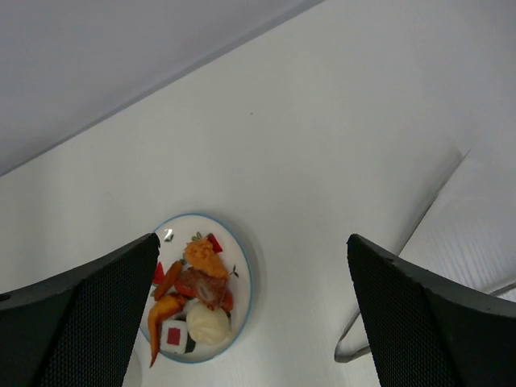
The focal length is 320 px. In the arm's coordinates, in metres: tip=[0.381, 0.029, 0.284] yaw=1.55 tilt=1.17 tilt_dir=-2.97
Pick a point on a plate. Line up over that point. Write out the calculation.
Plate: at (187, 226)
Spot straight below the gripper: (341, 263)
Error right in the picture ~ -0.223 m
Error up in the picture ~ 0.059 m
Picture right, in the arm's axes = (cos(yaw), sin(yaw)) = (cos(1.55), sin(1.55)) = (0.021, 1.000)
Picture up, in the arm's axes = (-sin(yaw), cos(yaw)) = (-1.000, 0.021)
Move = error right * picture right + error up * picture up = -0.223 * (0.021, 1.000) + 0.059 * (-1.000, 0.021) = (-0.064, -0.222) m
Goal = tip + move = (0.381, 0.029) + (-0.064, -0.222) = (0.317, -0.193) m
Length of the move = sqrt((-0.064)**2 + (-0.222)**2) = 0.231 m
Already lined up (within 0.02 m)? 0.231 >= 0.02, so no
